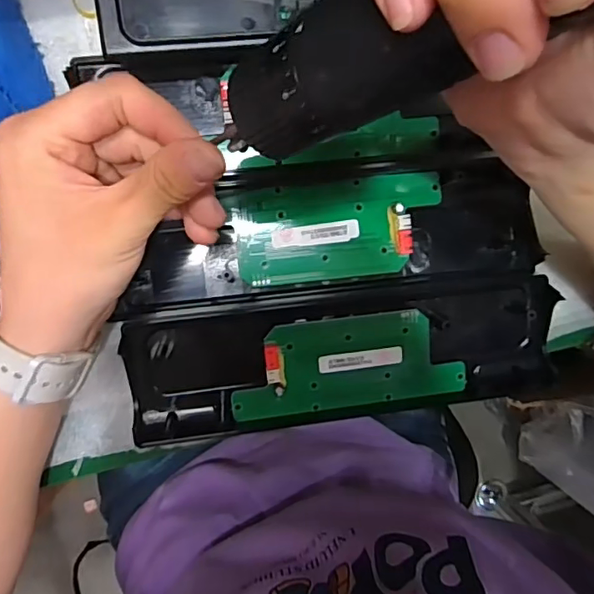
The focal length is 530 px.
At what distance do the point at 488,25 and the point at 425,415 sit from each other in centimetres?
46.3

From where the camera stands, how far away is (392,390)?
313mm

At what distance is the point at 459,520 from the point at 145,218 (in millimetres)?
247

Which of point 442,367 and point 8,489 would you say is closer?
point 8,489

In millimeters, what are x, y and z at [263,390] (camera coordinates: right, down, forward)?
(-19, 53, 301)

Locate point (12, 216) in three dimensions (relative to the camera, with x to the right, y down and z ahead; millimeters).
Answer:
(-107, -30, 198)

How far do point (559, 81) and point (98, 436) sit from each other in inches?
11.21

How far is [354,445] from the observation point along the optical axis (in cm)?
44.7

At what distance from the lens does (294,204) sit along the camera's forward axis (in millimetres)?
292

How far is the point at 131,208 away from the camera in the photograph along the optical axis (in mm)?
200

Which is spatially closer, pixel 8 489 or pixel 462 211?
pixel 8 489

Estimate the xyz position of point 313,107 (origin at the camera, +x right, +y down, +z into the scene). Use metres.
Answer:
(0.004, -0.052, 0.143)

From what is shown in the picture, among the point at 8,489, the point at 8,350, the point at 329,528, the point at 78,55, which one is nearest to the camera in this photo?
the point at 8,350

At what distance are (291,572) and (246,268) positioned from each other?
0.587 feet

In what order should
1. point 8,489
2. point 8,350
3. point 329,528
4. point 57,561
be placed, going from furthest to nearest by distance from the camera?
1. point 57,561
2. point 329,528
3. point 8,489
4. point 8,350

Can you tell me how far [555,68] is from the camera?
125 millimetres

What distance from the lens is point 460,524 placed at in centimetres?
30.3

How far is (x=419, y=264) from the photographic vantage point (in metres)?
0.31

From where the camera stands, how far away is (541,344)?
1.062 feet

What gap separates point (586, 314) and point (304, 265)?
18.4cm

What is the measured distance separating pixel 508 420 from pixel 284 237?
3.399ft

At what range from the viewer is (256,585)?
0.992 feet

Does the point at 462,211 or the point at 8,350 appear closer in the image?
the point at 8,350
